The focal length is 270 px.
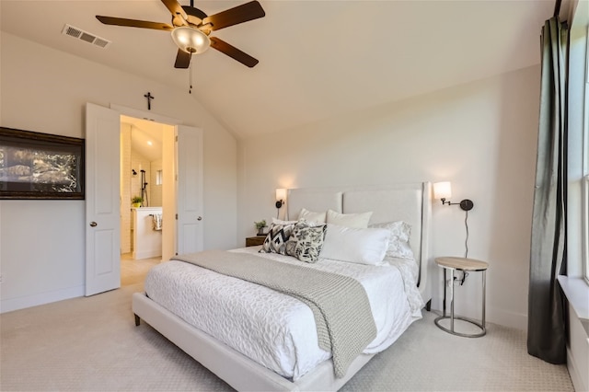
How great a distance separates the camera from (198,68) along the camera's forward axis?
3859 mm

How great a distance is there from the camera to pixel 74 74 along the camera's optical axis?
3.56 metres

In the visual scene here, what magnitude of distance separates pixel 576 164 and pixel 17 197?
5.31 metres

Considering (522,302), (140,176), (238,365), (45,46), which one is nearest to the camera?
(238,365)

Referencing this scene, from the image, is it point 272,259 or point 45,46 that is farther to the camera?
point 45,46

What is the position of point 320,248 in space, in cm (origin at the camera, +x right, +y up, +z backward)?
(26, -53, -273)

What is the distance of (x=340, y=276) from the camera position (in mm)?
1986

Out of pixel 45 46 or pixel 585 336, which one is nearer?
pixel 585 336

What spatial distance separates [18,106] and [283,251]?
352 centimetres

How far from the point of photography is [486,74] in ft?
8.82

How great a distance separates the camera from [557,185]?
6.62 ft

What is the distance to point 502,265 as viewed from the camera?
8.62ft

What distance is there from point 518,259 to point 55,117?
5413 mm

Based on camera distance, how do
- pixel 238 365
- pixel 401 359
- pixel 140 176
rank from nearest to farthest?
pixel 238 365
pixel 401 359
pixel 140 176

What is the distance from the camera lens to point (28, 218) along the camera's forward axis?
3215 mm

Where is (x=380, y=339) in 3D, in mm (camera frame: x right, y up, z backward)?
(607, -1009, -1917)

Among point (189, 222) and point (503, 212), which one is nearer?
point (503, 212)

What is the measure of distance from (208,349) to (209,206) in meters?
3.50

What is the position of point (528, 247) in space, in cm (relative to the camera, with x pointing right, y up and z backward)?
(216, -48, -250)

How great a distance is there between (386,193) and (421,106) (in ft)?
3.53

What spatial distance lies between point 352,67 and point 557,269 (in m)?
2.65

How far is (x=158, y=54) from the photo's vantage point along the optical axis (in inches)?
140

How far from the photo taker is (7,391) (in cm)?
175
